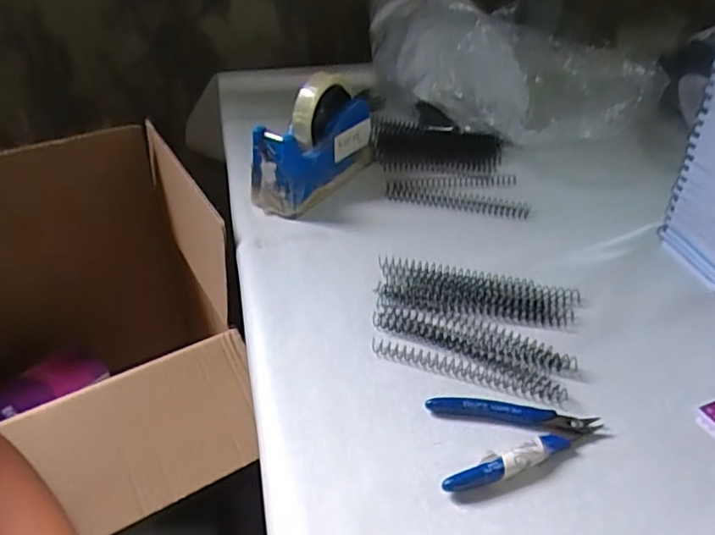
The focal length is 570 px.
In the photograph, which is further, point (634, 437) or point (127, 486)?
point (127, 486)

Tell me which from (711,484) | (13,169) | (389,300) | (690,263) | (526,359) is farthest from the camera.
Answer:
(13,169)

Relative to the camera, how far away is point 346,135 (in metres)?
0.630

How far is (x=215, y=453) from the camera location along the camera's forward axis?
58.4 centimetres

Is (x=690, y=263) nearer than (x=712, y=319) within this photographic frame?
No

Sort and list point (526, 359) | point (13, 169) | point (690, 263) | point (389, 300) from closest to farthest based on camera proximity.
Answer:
point (526, 359), point (389, 300), point (690, 263), point (13, 169)

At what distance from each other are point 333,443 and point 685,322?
325 millimetres

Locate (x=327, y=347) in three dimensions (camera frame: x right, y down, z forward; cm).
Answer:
(-2.4, 6.3, 45.2)

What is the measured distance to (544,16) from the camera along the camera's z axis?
102.1 cm

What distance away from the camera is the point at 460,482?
0.364m

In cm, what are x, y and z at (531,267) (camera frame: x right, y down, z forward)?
(16.4, 0.0, 54.0)

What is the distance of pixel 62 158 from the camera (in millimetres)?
709

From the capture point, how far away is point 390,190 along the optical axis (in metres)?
0.645

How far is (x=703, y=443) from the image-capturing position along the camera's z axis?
1.302ft

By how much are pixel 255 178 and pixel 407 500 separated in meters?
0.377

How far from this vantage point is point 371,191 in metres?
0.645

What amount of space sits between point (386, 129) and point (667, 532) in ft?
1.889

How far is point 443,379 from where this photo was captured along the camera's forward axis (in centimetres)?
44.2

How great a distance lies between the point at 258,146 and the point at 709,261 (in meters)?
0.445

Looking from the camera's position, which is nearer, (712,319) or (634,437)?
(634,437)

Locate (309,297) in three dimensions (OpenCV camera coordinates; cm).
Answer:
(-4.2, 2.7, 50.5)

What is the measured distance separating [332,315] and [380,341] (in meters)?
0.049

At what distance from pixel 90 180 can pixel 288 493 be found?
1.739 feet
